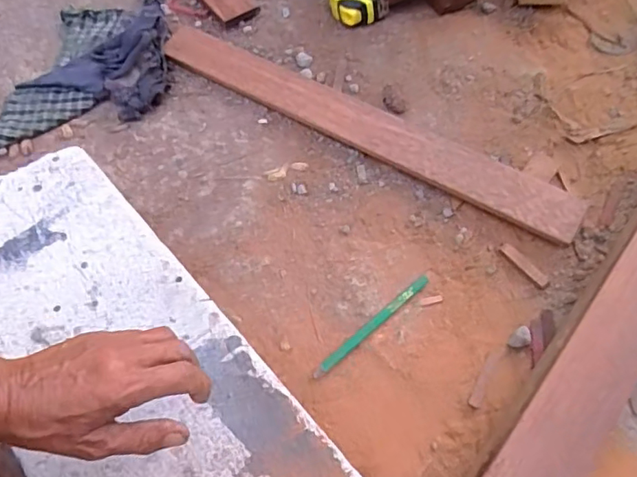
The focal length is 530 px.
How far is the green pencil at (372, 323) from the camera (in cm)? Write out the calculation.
Edge pixels: (314, 376), (427, 277)
Actual size across the view ≈ 16.4 cm
Apparent size = sqrt((427 - 314)^2 + (376 - 277)^2) = 150 px
Distance = focal length * actual size / apparent size = 530 * 16.4 / 150 = 57.9 cm
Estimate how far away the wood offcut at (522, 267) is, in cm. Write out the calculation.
Edge pixels: (502, 244), (547, 285)
Actual size across the view ≈ 7.0 cm
Apparent size = sqrt((547 - 502)^2 + (285 - 244)^2) = 61 px
Distance = focal length * actual size / apparent size = 530 * 7.0 / 61 = 60.8 cm
